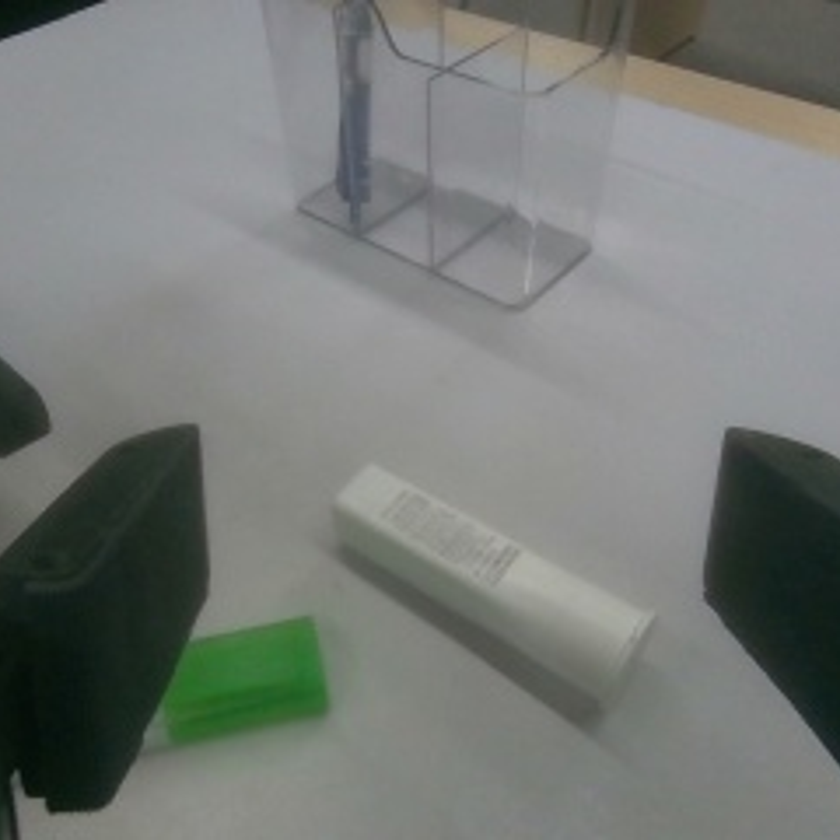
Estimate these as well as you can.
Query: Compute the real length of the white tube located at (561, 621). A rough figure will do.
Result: 9 centimeters
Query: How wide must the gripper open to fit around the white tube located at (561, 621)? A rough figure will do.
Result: 2 centimeters
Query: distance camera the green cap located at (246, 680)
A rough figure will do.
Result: 18 centimeters
